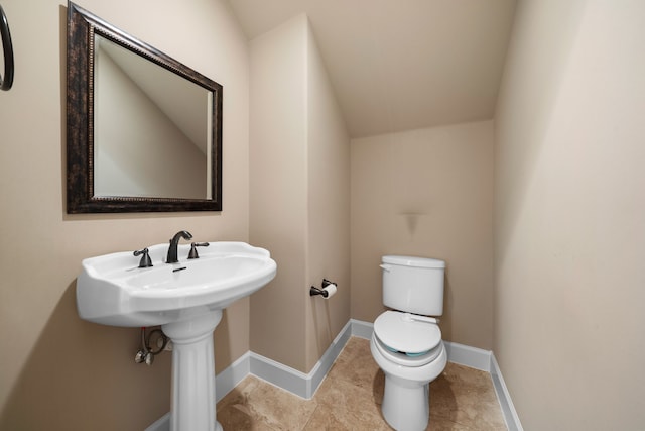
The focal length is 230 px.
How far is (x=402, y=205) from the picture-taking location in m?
1.76

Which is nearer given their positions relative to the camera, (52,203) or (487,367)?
(52,203)

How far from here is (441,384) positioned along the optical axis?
1.42 m

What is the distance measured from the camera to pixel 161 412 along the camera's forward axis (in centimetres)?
104

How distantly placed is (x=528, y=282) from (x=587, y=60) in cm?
76

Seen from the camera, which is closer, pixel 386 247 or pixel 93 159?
pixel 93 159

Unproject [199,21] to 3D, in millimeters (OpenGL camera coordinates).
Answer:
(-637, 999, -1163)

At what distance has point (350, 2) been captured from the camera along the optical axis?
3.88 ft

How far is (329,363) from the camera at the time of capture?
1.52 m

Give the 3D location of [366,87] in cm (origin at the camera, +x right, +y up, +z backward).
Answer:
(30, 87, -153)

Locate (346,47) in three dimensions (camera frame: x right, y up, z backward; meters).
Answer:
(0.14, 1.01, -1.36)

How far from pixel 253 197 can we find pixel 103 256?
76cm

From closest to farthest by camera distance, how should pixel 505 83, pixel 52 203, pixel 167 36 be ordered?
pixel 52 203, pixel 167 36, pixel 505 83

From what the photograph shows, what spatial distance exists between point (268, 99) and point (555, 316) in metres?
1.61

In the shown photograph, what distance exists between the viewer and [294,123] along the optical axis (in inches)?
49.4

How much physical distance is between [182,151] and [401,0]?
53.2 inches

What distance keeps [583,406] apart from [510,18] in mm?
1558

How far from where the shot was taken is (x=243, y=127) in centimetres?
141

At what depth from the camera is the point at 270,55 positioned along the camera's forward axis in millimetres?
1359

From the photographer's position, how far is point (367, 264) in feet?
6.23

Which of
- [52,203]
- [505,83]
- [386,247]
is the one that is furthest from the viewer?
[386,247]

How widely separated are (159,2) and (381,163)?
1.55 metres

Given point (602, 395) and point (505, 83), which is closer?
point (602, 395)
